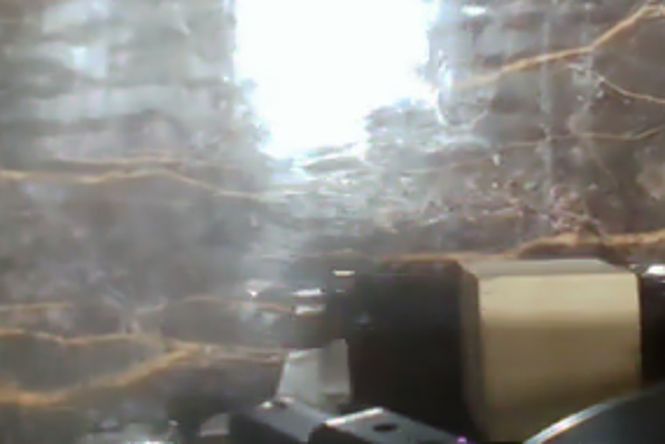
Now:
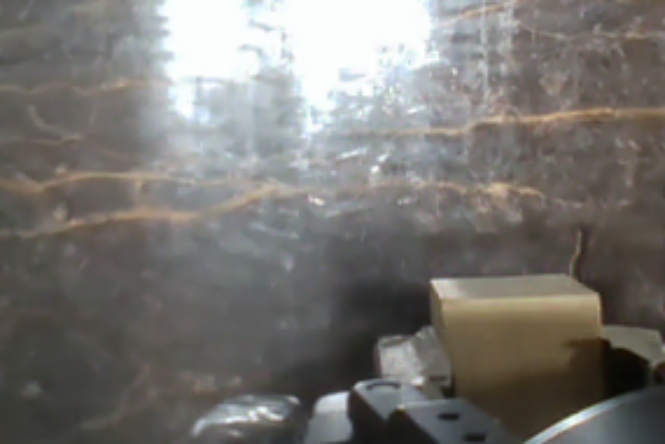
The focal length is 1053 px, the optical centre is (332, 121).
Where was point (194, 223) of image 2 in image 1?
[60, 409]
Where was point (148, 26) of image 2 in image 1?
out of view
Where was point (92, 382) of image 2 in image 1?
out of view
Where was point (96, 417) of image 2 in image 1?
out of view
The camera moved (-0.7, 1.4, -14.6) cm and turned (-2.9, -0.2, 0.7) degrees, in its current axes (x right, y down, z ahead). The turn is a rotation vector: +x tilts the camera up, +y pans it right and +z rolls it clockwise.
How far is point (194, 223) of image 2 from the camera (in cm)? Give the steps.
In image 1: (60, 409)
Lens distortion: small
With the camera's turn undone = (60, 409) rotated by (2.9, 0.2, -0.7) degrees = (70, 355)
Parallax in y = 355 - 223 = 132 px
Pixels from centre = 355 - 121 = 234 px
Depth = (focal length * move down - pixels from centre * move ahead) / parallax = (1053 * 1.4 - 234 * (-14.6)) / 132 = (1474.2 - (-3416.4)) / 132 = 4890.6 / 132 = 37.1 cm
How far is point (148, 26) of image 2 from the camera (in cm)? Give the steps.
In image 1: out of view, so can't triangulate
Depth by eye ≈ 37.2 cm
